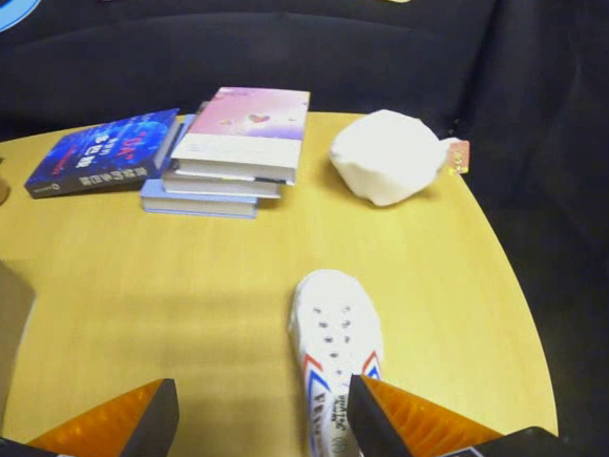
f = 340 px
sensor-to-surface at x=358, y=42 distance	65 cm
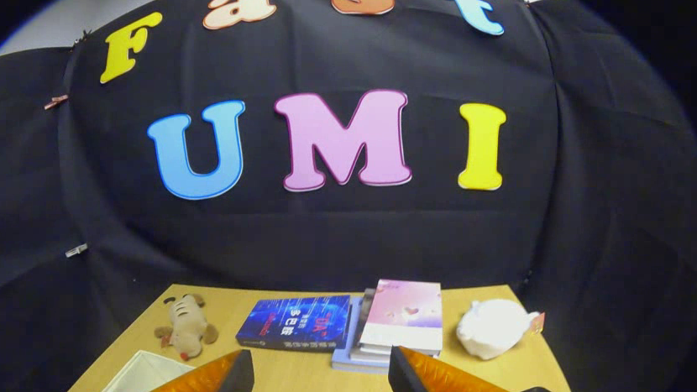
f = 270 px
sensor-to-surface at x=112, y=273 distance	80 cm
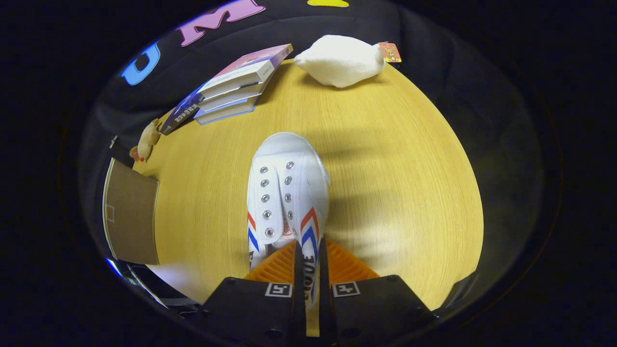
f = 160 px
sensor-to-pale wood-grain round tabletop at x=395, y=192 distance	17 cm
